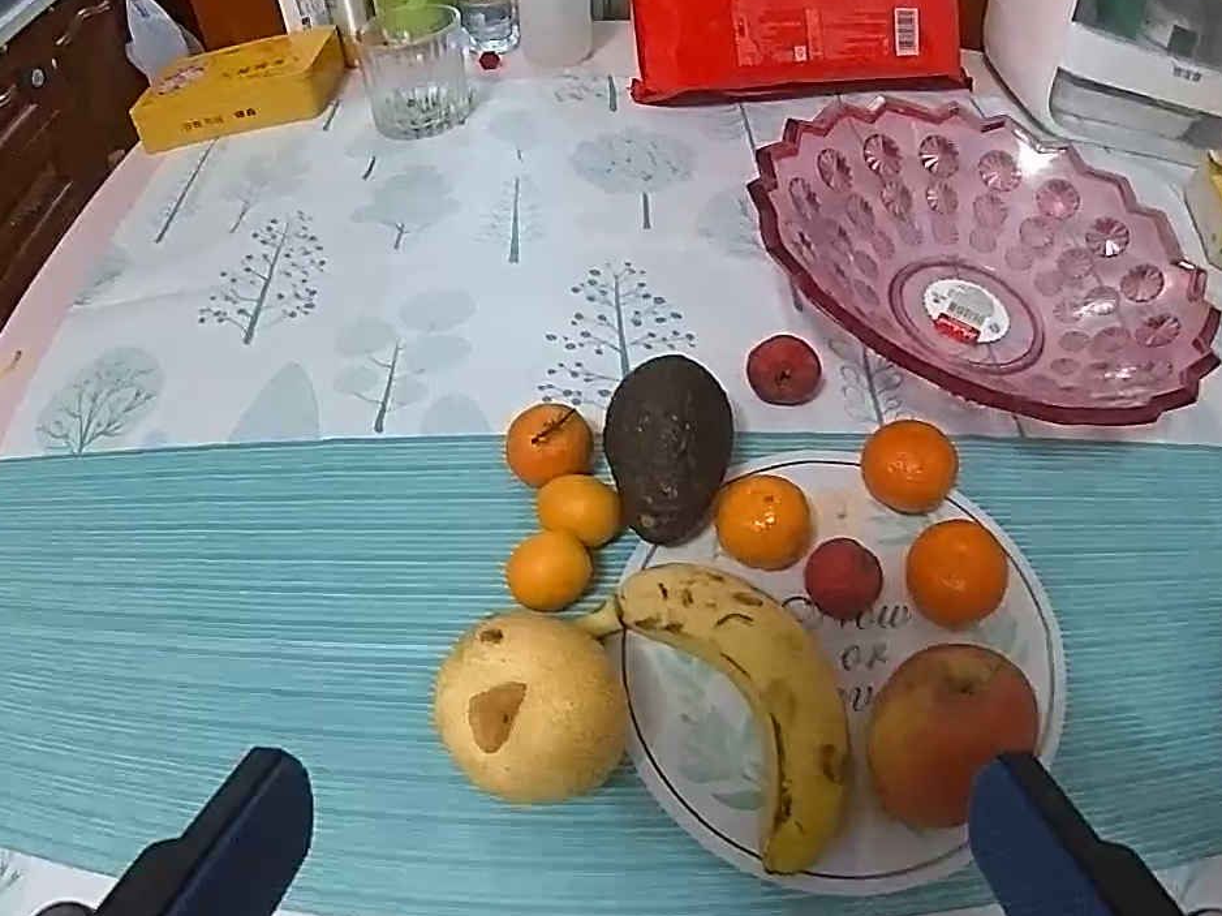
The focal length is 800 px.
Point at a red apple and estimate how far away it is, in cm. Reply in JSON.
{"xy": [949, 732], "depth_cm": 25.7}
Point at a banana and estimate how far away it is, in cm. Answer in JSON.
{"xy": [773, 693], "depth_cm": 29.6}
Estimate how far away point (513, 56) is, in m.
0.614
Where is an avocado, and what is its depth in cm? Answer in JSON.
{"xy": [668, 446], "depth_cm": 33.0}
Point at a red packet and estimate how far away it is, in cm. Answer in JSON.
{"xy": [792, 16], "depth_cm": 50.5}
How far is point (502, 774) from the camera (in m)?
0.264
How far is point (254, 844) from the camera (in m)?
0.090
